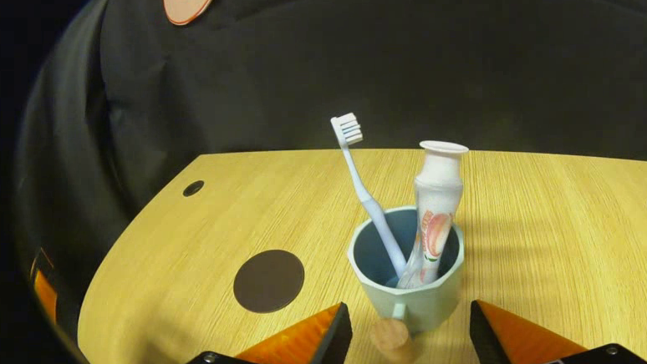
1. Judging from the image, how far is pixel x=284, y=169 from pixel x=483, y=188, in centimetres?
31.2
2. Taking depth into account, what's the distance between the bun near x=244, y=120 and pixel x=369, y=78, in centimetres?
Not visible
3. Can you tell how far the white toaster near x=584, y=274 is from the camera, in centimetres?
Not in frame
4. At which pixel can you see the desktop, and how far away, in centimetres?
x=578, y=243, 17.0 centimetres
